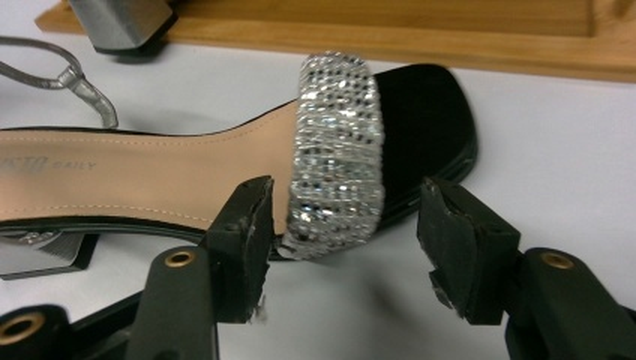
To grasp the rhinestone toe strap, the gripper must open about 2.9 centimetres.
